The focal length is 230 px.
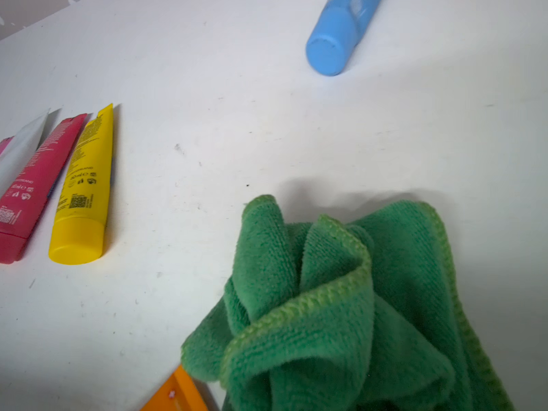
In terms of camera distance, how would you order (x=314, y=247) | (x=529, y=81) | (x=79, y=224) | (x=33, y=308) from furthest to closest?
(x=33, y=308) → (x=79, y=224) → (x=529, y=81) → (x=314, y=247)

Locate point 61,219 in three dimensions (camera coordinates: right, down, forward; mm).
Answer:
(-139, 8, 161)

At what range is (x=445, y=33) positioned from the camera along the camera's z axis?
0.372 ft

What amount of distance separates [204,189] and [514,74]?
0.17 m

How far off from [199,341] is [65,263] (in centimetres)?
13.8

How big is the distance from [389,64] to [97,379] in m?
0.25

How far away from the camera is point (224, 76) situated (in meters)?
0.17

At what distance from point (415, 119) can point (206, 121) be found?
131mm

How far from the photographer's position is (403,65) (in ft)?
0.39

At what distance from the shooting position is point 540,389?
0.251ft

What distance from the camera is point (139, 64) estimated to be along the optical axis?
0.21m

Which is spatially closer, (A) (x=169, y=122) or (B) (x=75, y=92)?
(A) (x=169, y=122)

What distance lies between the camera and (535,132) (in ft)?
0.30

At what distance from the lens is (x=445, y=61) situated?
0.11 m

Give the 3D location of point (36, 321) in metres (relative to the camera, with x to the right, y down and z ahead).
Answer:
(-0.178, 0.082, 0.185)

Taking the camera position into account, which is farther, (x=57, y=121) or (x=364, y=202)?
(x=57, y=121)

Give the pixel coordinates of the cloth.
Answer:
[337, 313]

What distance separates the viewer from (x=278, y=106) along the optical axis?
0.14 m
